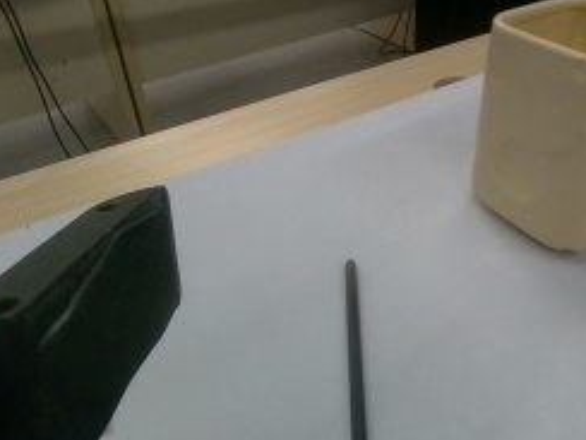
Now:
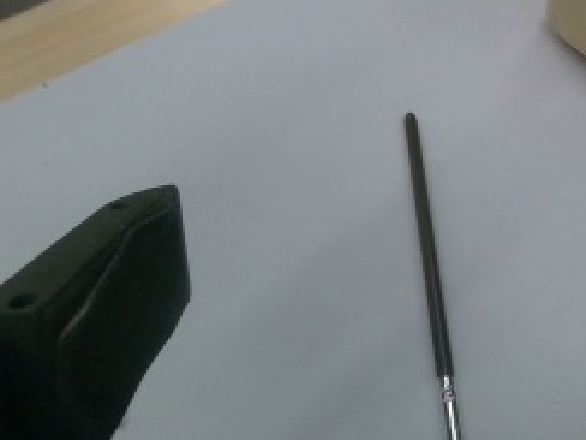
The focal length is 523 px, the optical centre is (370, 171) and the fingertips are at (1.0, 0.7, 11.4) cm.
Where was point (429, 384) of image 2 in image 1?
out of view
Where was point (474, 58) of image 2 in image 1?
[410, 219]
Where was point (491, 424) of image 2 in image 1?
out of view
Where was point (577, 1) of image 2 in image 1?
[491, 171]
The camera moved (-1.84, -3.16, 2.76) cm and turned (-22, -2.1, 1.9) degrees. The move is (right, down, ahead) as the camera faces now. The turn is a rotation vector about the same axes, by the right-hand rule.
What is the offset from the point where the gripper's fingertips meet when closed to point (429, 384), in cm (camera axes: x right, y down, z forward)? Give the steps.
Same point in image 1: out of view, so can't triangulate
Depth ≈ 17.7 cm
Right of the camera = (x - centre x) * depth / focal length = (429 - 370) * 17.7 / 523 = 2.0 cm
Down from the camera = (y - centre y) * depth / focal length = (384 - 171) * 17.7 / 523 = 7.2 cm
From the fingertips = (right, down, depth) - fingertips = (2.0, 7.2, 17.7) - (1.0, 0.7, 11.4) = (1.0, 6.5, 6.3) cm
Would closing now pinch that exact spot? no
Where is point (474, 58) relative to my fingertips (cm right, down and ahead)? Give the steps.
Same point in image 1: (410, 219)
Lens distortion: small
Corrected for the turn = (410, 219) rotated by (22, 2.1, -1.9) degrees = (430, 12)
Parallax in y = 12 - 58 = -46 px
Pixels from centre = 12 - 171 = -159 px
Depth = (focal length * move down - pixels from centre * move ahead) / parallax = (523 * (-3.16) - (-159) * 2.76) / (-46) = (-1652.68 - (-438.84)) / (-46) = -1213.84 / (-46) = 26.4 cm
Right of the camera = (x - centre x) * depth / focal length = (474 - 370) * 26.4 / 523 = 5.2 cm
Down from the camera = (y - centre y) * depth / focal length = (58 - 171) * 26.4 / 523 = -5.7 cm
From the fingertips = (right, down, depth) - fingertips = (5.2, -5.7, 26.4) - (1.0, 0.7, 11.4) = (4.2, -6.4, 15.0) cm
Would closing now pinch that exact spot? no
